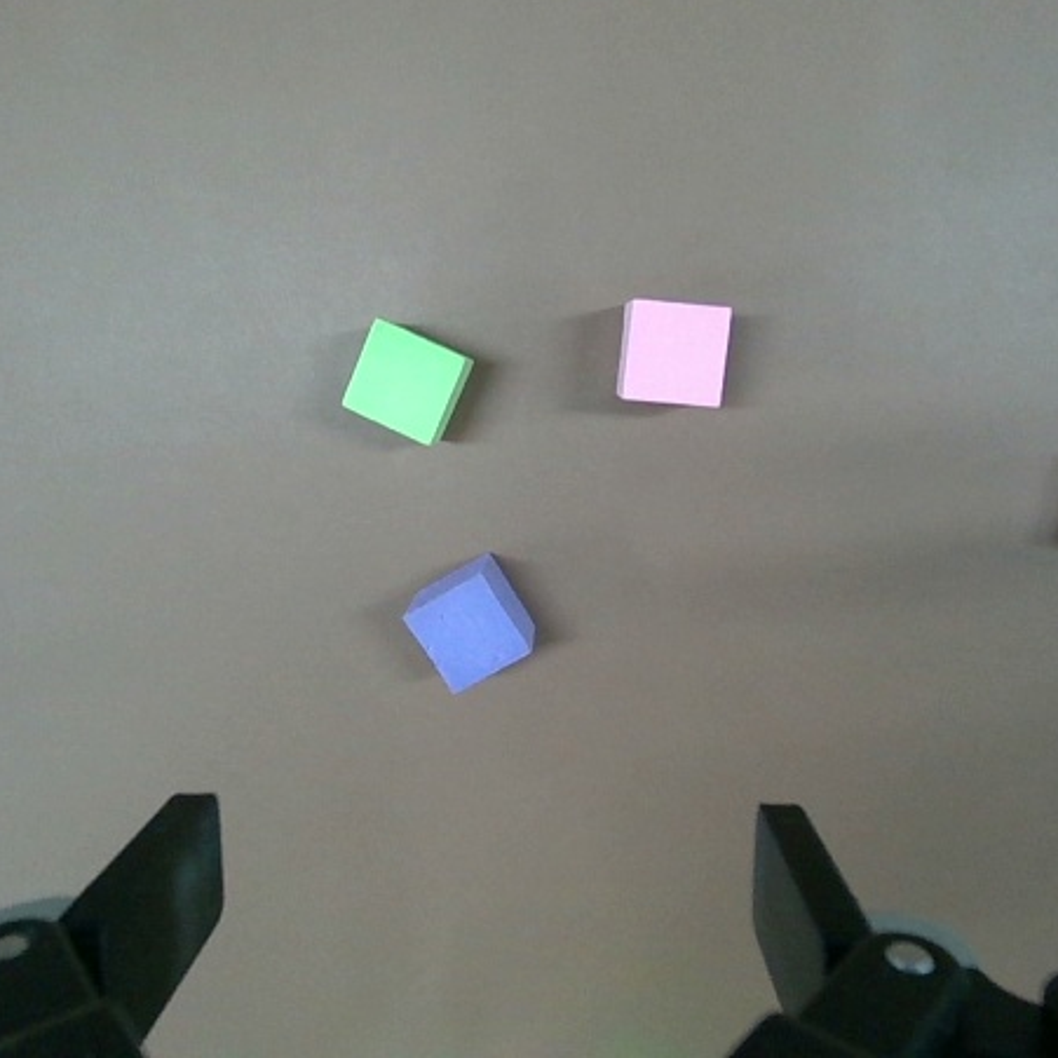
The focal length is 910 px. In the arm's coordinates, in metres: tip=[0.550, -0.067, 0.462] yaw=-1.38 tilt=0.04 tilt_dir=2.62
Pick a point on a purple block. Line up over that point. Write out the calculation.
Purple block: at (470, 622)
Where the gripper would land: (548, 517)
Gap right in the picture ≈ -0.049 m
Gap up in the picture ≈ -0.059 m
Picture right, in the arm's axes = (cos(yaw), sin(yaw)) = (cos(-1.38), sin(-1.38)) = (0.190, -0.982)
Picture up, in the arm's axes = (-sin(yaw), cos(yaw)) = (0.982, 0.190)
Move = gap right * picture right + gap up * picture up = -0.049 * (0.190, -0.982) + (-0.059) * (0.982, 0.190) = (-0.067, 0.037) m
Goal = tip + move = (0.550, -0.067) + (-0.067, 0.037) = (0.483, -0.030) m
Length of the move = sqrt((-0.067)^2 + 0.037^2) = 0.077 m
Already lined up (within 0.02 m)? 0.077 >= 0.02, so no
